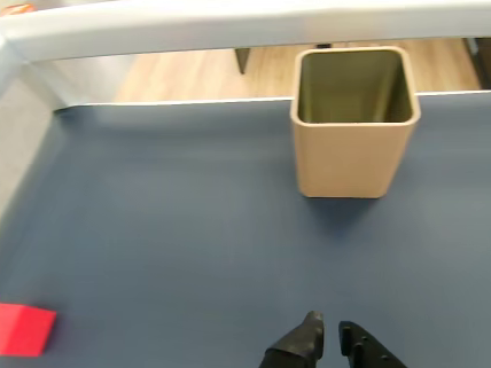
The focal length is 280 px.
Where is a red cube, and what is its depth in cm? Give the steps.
Pixel: (5, 328)
Edge pixels: (6, 354), (11, 304)
Apparent size = sqrt((11 - 6)^2 + (354 - 304)^2) = 50 px
Real size: about 3.5 cm
Distance from the camera = focal length * real size / apparent size = 280 * 3.5 / 50 = 19.6 cm
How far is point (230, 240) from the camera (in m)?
0.249
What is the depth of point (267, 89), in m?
1.399
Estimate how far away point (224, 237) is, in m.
0.250
